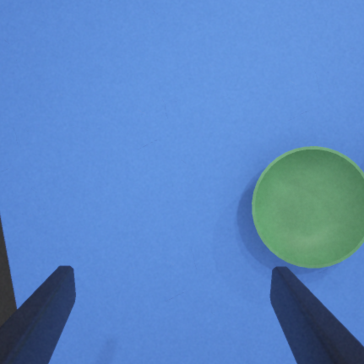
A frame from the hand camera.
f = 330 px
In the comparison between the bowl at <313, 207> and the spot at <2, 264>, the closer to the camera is the bowl at <313, 207>.
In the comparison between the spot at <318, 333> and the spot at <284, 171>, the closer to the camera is the spot at <318, 333>.
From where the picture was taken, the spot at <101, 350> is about 34.5 centimetres away.
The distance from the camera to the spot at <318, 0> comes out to 35.5 centimetres.
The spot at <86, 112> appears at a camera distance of 34.8 centimetres.
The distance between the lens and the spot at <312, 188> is 34.8 centimetres.
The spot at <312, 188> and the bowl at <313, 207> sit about 2.0 centimetres from each other.
